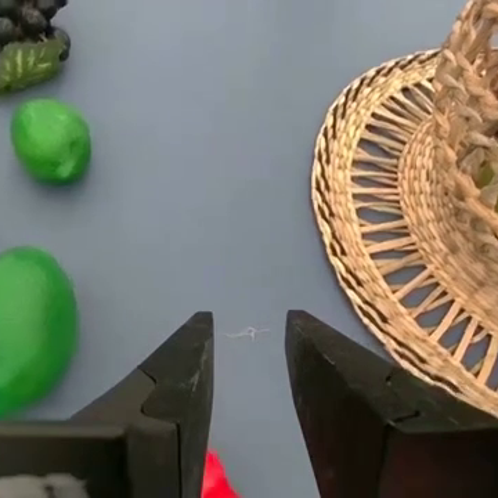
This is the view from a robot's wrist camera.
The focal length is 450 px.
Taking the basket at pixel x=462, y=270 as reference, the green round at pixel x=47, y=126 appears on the left side in the photo.
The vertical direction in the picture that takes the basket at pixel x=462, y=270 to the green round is up.
